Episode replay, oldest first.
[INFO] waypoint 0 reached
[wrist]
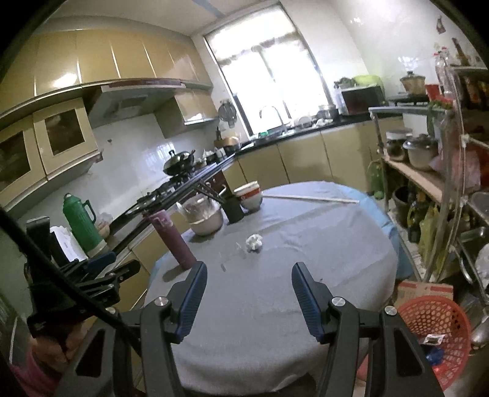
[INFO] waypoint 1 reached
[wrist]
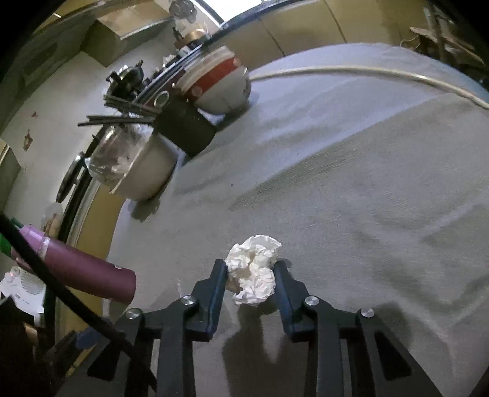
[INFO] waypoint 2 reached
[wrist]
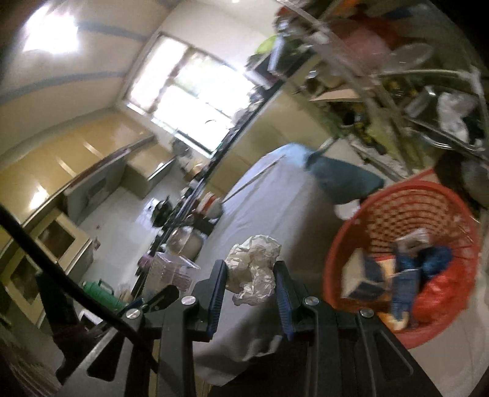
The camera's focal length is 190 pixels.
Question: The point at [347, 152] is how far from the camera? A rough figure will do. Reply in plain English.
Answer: Around 131 centimetres.

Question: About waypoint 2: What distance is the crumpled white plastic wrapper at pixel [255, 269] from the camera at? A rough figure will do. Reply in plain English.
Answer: Somewhere near 11 centimetres.

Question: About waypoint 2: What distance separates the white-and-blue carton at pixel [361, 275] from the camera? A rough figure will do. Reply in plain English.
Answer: Somewhere near 22 centimetres.

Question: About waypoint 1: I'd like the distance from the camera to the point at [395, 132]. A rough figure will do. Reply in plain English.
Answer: It's 12 centimetres away.

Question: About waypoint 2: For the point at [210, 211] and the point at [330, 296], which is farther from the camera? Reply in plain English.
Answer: That would be the point at [210, 211].

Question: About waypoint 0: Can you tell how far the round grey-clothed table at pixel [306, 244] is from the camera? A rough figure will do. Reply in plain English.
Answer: Somewhere near 50 centimetres.

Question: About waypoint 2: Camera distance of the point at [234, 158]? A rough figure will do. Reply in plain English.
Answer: 179 centimetres.

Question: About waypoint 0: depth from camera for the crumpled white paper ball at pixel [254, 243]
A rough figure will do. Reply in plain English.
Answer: The depth is 57 centimetres.

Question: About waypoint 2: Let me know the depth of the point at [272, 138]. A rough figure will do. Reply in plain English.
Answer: Roughly 163 centimetres from the viewpoint.

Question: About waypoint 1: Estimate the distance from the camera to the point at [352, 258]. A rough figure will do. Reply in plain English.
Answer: Close to 11 centimetres.

